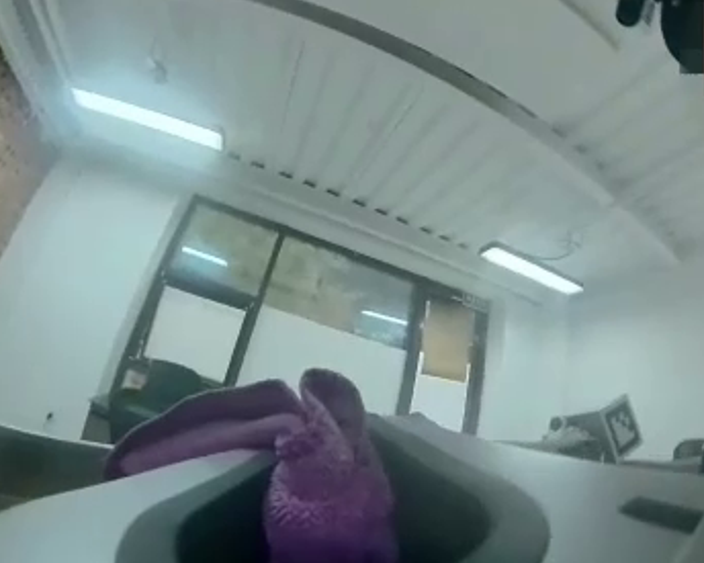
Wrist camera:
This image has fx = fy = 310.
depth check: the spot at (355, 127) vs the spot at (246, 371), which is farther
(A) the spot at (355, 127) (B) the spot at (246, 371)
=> (B)
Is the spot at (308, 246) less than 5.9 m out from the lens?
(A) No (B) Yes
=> (B)
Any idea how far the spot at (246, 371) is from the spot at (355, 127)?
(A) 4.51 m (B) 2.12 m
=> (B)
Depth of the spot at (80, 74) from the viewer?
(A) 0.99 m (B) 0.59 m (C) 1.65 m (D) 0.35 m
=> (C)
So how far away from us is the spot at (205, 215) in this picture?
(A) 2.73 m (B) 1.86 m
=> (A)
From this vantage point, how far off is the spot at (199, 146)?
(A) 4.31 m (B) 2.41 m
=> (B)
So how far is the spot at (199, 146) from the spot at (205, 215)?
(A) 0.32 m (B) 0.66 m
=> (B)
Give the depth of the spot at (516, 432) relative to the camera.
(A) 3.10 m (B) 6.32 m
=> (A)
